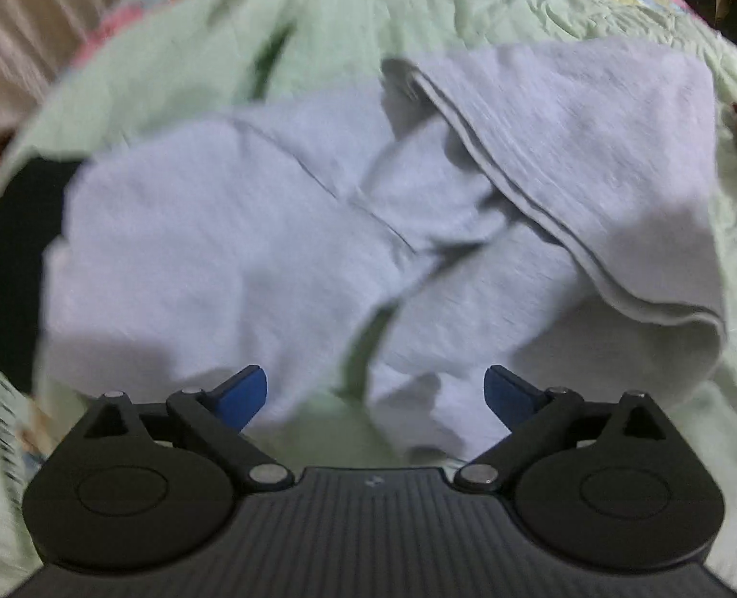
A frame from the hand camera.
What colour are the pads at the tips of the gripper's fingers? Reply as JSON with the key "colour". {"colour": "blue"}
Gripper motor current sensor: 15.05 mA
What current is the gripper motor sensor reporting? 15.05 mA
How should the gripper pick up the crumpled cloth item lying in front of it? Pinch a raised fold or edge of the cloth and lift it slowly so it doesn't snag or drag the bedding beneath.
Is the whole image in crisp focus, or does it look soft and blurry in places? Soft and blurry in places
Distance from camera: which is greater, the spot at pixel <422, 100> or the grey garment at pixel <417, 220>? Answer in a sentence. Depth comparison of the spot at pixel <422, 100> and the grey garment at pixel <417, 220>: the farther is the spot at pixel <422, 100>.
